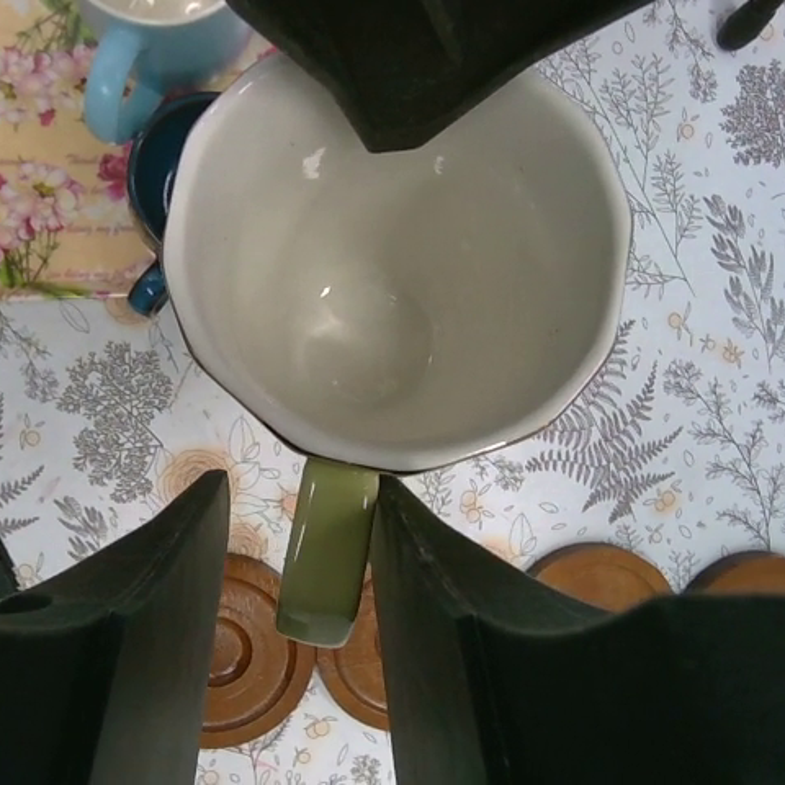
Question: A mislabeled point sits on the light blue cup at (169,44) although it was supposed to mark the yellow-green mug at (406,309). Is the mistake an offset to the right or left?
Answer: Left.

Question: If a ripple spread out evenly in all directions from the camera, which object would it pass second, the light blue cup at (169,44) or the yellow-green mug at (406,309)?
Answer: The light blue cup.

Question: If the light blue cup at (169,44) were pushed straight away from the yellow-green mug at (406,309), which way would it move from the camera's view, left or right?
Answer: Left.

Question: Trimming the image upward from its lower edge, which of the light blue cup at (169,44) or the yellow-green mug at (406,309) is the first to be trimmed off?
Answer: The yellow-green mug.

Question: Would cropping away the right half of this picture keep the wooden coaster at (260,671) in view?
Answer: Yes.

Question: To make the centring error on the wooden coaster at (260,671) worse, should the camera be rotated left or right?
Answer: Right.

